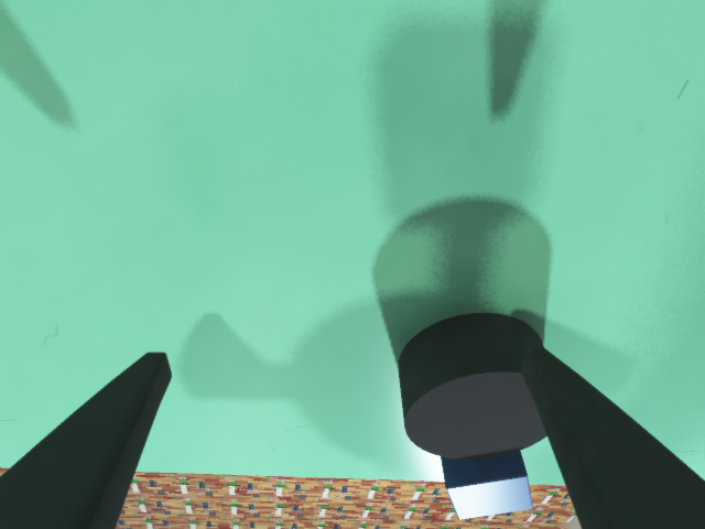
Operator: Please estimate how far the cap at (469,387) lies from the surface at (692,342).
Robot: 82 mm
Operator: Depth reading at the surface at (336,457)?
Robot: 209 mm
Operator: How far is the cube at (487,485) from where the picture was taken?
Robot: 168 mm
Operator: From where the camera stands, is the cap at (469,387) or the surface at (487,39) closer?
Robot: the surface at (487,39)
